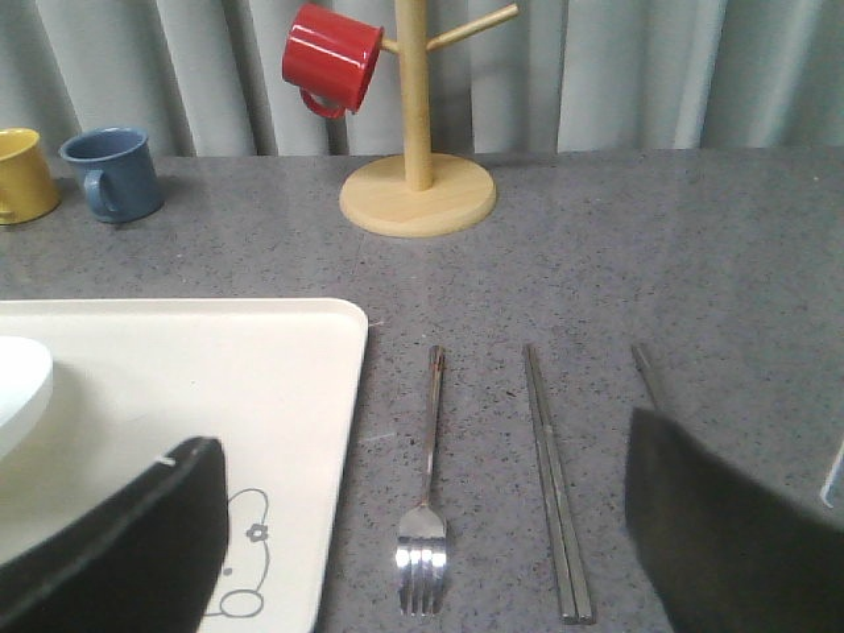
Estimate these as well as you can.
the tray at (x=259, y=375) distance from lens:
17.0 in
measured fingertip distance to the fork handle at (x=438, y=355):
12.8 in
the tray side-to-side offset relative to the gripper:
4.4 in to the left
